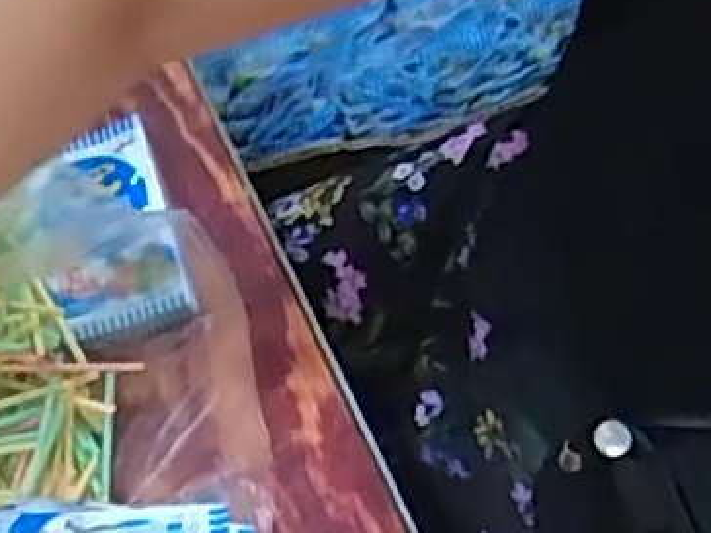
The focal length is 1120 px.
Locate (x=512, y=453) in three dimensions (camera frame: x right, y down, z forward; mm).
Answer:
(64, 77, 472)

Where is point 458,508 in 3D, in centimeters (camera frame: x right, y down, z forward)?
(4.9, 11.7, 55.1)

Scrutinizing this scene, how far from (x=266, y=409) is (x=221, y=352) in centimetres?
3.7

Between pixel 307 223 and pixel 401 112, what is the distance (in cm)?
18.5

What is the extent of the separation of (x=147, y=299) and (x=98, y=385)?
0.046m

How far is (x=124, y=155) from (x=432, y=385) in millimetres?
193

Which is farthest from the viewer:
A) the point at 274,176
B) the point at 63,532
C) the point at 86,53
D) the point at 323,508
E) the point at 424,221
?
the point at 274,176

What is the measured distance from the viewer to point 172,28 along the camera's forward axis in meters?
0.358

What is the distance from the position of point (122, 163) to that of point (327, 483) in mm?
185

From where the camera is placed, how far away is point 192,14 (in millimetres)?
356

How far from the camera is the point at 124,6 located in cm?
34.9

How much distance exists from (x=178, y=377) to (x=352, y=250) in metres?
0.135

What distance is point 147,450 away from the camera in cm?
51.6

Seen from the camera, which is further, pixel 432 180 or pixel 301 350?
pixel 432 180

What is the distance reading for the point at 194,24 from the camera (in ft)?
1.177

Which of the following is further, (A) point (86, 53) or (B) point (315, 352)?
(B) point (315, 352)

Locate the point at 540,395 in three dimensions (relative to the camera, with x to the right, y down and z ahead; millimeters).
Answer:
(70, 49, 438)

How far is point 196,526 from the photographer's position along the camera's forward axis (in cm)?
48.6

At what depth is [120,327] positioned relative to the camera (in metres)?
0.525

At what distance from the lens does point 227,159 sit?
23.01 inches

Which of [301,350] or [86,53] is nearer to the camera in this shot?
[86,53]

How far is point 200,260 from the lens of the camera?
0.502 metres

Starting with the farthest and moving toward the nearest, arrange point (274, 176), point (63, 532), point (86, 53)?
point (274, 176) → point (63, 532) → point (86, 53)
